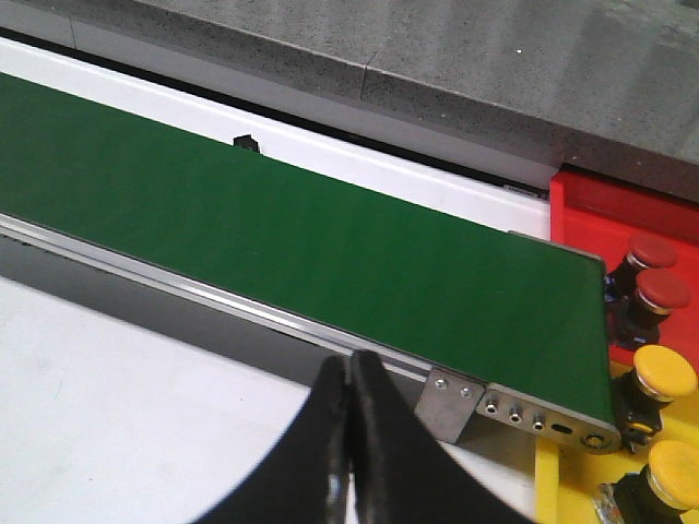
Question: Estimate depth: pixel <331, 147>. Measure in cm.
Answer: 60.7

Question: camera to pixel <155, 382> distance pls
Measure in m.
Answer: 0.364

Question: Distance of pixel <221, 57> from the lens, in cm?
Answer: 59.0

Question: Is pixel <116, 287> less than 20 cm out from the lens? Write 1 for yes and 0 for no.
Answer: 0

